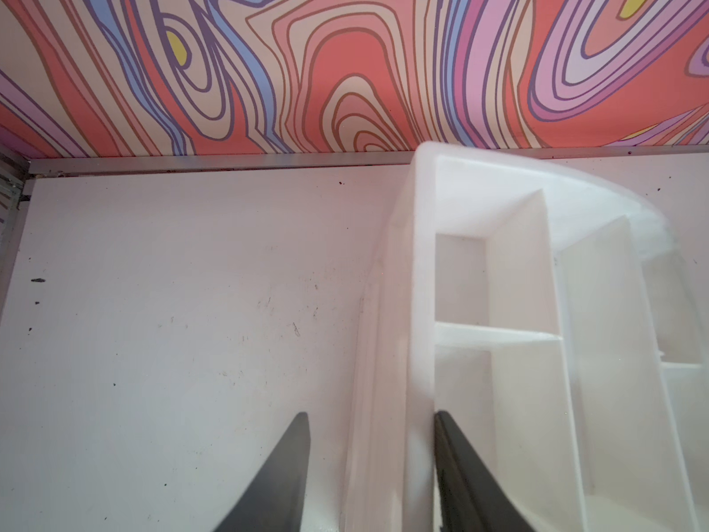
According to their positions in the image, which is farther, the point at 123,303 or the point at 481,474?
the point at 123,303

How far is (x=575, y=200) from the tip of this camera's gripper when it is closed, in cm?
14.3

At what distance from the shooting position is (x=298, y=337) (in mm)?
354

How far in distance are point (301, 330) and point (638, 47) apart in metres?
0.53

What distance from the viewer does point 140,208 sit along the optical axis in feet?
1.28

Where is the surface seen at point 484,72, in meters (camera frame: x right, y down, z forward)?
(0.164, -0.226, 0.360)

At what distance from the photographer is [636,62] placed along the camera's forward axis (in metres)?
0.36

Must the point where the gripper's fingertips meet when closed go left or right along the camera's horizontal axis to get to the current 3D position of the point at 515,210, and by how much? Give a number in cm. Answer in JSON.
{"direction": "right", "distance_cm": 8.2}

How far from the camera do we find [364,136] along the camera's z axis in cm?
43.6

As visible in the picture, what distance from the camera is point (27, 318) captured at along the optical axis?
34.3cm

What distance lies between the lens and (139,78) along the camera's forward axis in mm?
334

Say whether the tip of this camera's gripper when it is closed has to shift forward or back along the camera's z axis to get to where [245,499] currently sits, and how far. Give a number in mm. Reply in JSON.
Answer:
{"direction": "back", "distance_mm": 31}

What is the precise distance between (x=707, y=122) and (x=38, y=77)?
0.94m

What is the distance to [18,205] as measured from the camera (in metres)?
0.40

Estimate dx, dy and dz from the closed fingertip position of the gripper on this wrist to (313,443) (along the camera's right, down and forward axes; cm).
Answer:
(-4.8, 12.8, 22.7)

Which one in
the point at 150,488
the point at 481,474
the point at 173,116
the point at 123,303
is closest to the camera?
the point at 481,474

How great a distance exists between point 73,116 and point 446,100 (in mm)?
459

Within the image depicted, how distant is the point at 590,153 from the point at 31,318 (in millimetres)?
803

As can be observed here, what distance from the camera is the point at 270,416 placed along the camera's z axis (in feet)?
1.08

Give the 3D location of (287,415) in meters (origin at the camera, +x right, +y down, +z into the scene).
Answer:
(-0.071, 0.151, 0.329)

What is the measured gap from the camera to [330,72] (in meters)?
0.34

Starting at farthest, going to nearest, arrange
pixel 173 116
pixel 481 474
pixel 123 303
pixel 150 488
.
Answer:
1. pixel 173 116
2. pixel 123 303
3. pixel 150 488
4. pixel 481 474

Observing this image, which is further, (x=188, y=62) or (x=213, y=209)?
(x=213, y=209)

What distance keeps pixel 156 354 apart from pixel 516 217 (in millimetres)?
373

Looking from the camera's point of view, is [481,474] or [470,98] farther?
[470,98]

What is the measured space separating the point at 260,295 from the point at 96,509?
0.23 metres

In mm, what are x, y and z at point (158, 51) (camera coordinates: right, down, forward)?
(-198, -204, 311)
